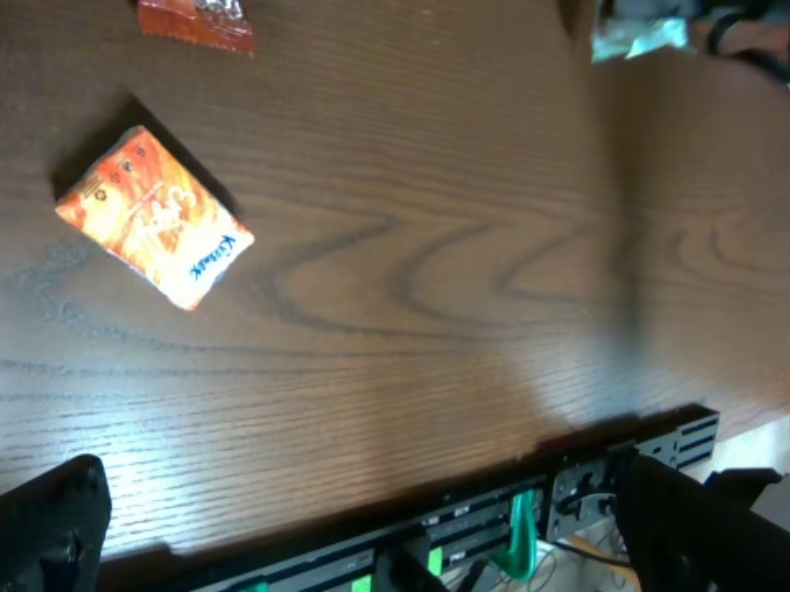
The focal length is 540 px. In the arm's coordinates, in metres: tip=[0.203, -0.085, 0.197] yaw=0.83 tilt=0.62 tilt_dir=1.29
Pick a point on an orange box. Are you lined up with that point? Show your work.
Orange box: at (139, 204)
Where the gripper would land if it went straight down: (131, 293)
Gap right in the image ≈ -0.001 m
Gap up in the image ≈ 0.045 m
Image right, in the arm's axes = (cos(yaw), sin(yaw)) = (cos(0.83), sin(0.83)) = (0.675, 0.738)
Image up, in the arm's axes = (-sin(yaw), cos(yaw)) = (-0.738, 0.675)
Move = gap right × image right + gap up × image up = -0.001 × (0.675, 0.738) + 0.045 × (-0.738, 0.675) = (-0.034, 0.030) m
Target = tip + move = (0.203, -0.085) + (-0.034, 0.030) = (0.169, -0.055) m
Distance to move = √((-0.034)² + 0.030²) = 0.045 m
Lined up (within 0.02 m)? 0.045 ≥ 0.02, so no
